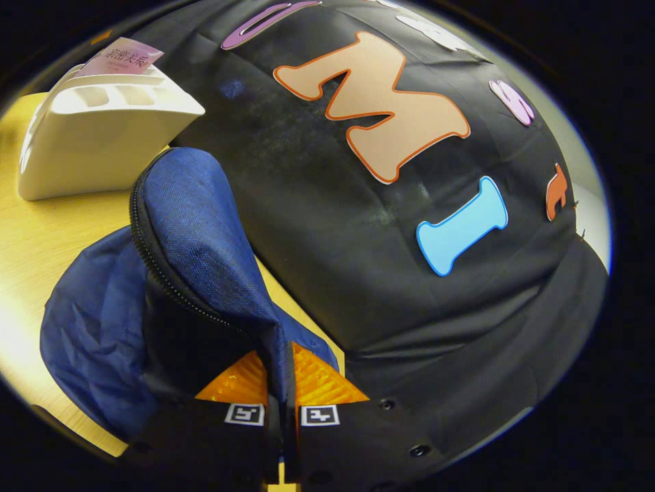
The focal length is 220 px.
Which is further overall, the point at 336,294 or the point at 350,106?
the point at 336,294

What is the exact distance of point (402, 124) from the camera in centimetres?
36.7

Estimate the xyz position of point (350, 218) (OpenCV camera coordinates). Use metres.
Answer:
(0.051, -0.067, 0.467)

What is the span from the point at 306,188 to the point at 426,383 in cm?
82.0

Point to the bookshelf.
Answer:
[100,137]

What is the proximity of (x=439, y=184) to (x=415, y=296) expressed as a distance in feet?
1.018

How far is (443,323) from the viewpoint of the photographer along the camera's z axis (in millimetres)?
550

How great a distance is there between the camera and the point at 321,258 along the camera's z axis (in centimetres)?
50.1

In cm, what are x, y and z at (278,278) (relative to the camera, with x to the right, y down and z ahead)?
(-12.0, 9.2, 52.8)

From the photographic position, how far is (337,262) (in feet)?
1.644

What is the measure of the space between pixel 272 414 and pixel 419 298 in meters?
0.542

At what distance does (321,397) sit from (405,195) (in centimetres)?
45.2

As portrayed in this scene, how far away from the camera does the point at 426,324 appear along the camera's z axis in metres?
0.552

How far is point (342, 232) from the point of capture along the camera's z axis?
1.567 feet

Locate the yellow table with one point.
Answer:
(25, 239)

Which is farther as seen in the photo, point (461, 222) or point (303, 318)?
point (303, 318)

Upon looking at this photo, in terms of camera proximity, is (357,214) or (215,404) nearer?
(215,404)

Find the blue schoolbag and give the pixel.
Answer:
(175, 273)

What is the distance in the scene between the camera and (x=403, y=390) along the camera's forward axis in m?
0.623

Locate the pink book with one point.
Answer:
(119,55)

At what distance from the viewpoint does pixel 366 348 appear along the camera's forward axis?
23.25 inches
